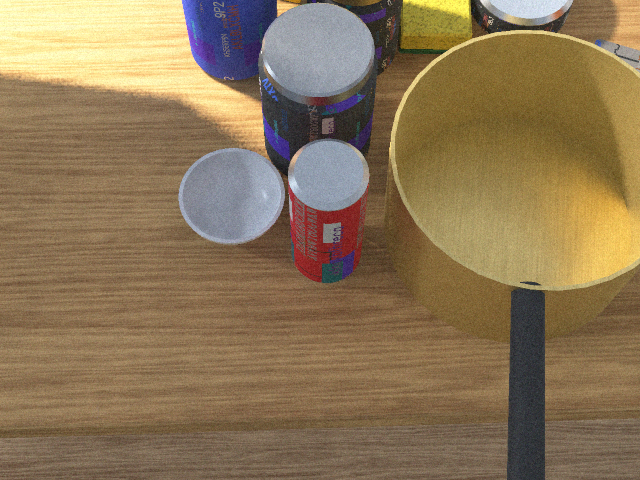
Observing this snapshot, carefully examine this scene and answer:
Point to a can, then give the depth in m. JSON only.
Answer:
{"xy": [327, 209], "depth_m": 0.643}

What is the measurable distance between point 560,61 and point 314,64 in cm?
18.9

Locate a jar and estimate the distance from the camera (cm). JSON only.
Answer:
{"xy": [316, 80], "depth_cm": 68.3}

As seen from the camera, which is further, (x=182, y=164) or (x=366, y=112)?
(x=182, y=164)

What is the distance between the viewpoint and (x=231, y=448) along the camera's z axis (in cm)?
159.4

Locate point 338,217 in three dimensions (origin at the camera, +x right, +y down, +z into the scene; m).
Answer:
(0.012, -0.015, 0.655)

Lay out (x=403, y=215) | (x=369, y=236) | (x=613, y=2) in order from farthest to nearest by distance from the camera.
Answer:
(x=613, y=2)
(x=369, y=236)
(x=403, y=215)

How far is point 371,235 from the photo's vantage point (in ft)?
2.558

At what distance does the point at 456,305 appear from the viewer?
2.328 ft

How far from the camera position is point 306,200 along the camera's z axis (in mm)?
645

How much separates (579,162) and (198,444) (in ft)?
3.179

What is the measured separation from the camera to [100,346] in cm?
74.1

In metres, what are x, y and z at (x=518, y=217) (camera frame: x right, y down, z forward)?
(0.154, -0.017, 0.782)

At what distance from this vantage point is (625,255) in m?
0.770

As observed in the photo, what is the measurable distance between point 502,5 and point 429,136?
0.420 feet

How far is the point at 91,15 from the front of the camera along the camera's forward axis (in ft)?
2.829

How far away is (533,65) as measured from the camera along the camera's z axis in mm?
753

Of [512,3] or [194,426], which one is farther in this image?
[512,3]

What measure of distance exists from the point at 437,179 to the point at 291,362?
7.38 inches
